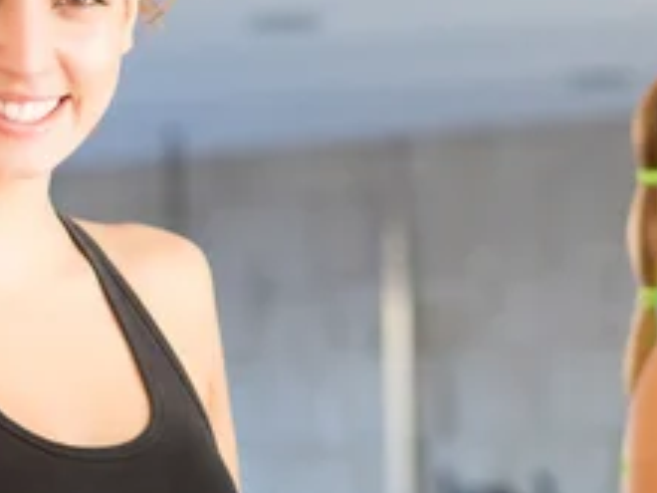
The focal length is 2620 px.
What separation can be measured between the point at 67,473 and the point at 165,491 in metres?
0.06

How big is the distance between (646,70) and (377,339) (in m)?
2.18

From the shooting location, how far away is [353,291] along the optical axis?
10.00 m

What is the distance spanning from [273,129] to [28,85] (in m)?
8.28

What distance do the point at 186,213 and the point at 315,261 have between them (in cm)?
56

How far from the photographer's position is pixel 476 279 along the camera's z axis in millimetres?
9803

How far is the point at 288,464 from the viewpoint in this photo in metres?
10.1

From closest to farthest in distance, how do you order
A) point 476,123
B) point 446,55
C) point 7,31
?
point 7,31
point 446,55
point 476,123

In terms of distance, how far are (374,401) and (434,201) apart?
792 mm

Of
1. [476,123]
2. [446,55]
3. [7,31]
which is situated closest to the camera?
[7,31]

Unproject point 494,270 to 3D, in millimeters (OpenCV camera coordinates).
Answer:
(617, 89, 9755)

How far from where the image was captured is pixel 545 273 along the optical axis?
963 centimetres

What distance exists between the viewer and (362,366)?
9.98 metres

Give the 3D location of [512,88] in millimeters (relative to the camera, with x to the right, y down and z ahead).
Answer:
(598, -516, 8526)

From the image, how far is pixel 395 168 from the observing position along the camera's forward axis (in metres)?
9.98

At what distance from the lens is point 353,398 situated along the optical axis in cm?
997

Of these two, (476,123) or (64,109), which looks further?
(476,123)

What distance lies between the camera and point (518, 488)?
9673mm

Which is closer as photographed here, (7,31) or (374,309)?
(7,31)

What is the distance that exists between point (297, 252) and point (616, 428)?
1.48 metres

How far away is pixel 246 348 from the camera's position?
10168mm

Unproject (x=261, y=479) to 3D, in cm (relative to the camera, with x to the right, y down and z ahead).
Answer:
(-26, 91, 1022)

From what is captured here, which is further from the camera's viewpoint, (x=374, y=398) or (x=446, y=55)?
(x=374, y=398)
